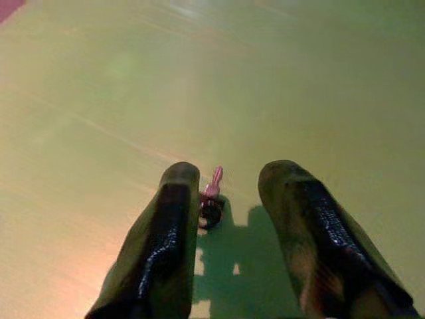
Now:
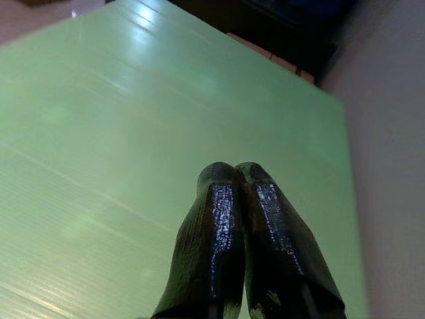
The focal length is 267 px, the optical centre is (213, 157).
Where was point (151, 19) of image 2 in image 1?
out of view
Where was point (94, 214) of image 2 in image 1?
hidden
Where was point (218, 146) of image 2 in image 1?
[324, 83]
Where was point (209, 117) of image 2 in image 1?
[308, 38]
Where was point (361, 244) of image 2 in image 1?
out of view
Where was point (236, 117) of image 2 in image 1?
[349, 35]
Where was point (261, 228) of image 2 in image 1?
on the gripper
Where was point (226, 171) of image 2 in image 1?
on the gripper
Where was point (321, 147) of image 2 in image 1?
out of view
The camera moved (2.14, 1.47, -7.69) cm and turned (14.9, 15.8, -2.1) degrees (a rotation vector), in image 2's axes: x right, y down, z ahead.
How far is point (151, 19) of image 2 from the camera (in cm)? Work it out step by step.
In image 1: out of view, so can't triangulate
Depth by eye: about 44.8 cm
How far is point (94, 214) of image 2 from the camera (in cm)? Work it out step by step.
In image 1: hidden, so can't triangulate
Depth by eye: about 21.2 cm
